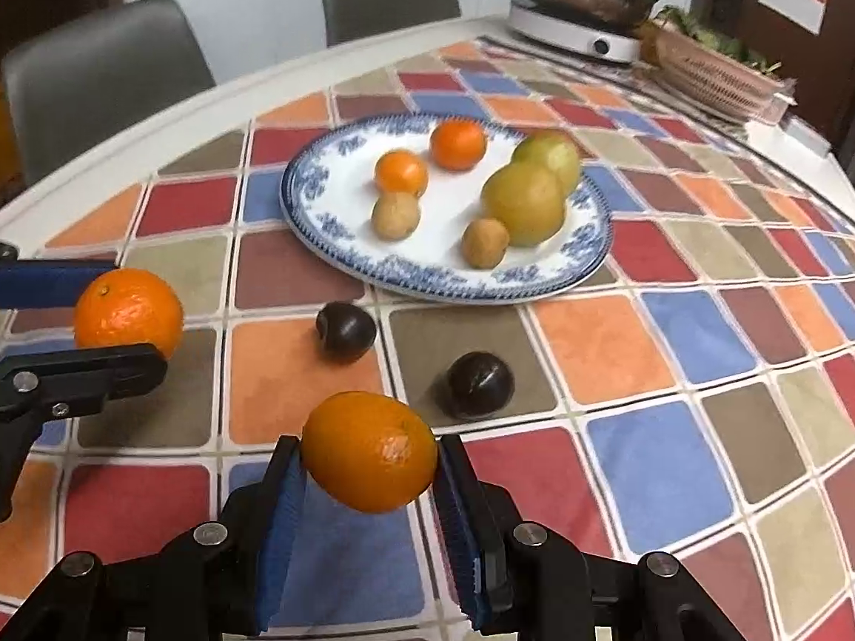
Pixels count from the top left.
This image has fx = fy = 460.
Between the plate located at (x=326, y=189) and the small orange located at (x=125, y=306), the distance is 18.5 centimetres.
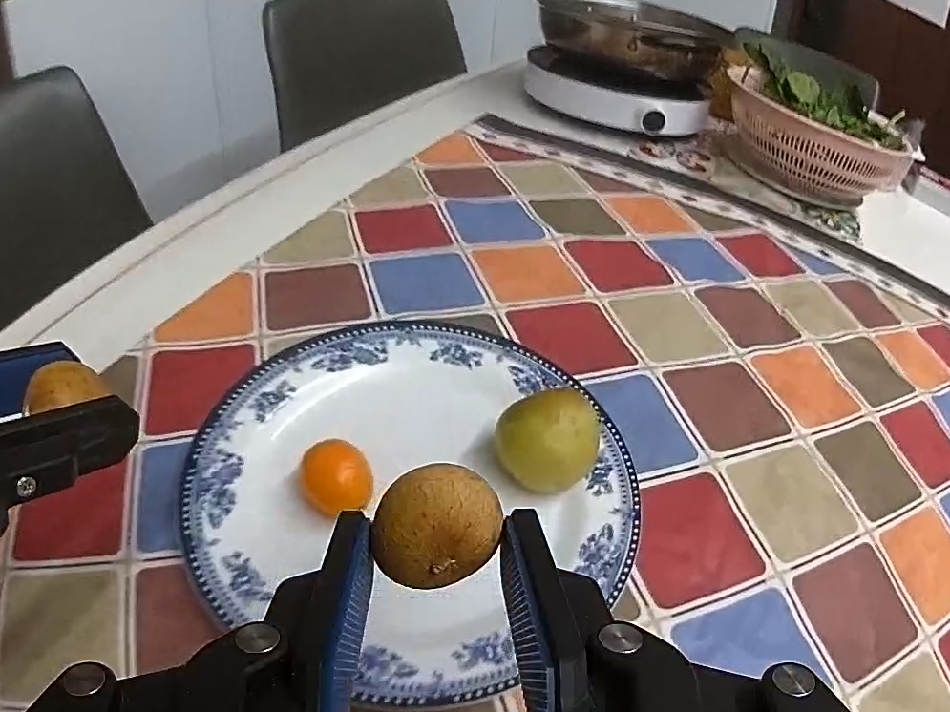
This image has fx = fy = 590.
Between the orange located at (x=334, y=472) and the yellow-green fruit located at (x=547, y=434), the distance is 9.4 centimetres.
